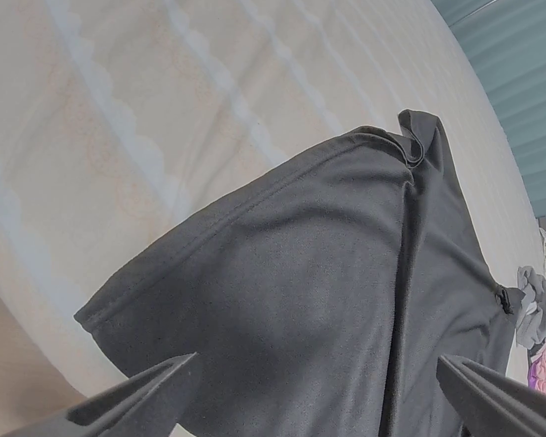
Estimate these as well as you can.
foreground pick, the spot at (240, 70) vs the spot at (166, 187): the spot at (166, 187)
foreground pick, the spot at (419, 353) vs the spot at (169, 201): the spot at (169, 201)
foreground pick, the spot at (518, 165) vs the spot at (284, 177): the spot at (284, 177)
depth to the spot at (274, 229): 6.3 in
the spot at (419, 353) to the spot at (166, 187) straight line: 9.9 in
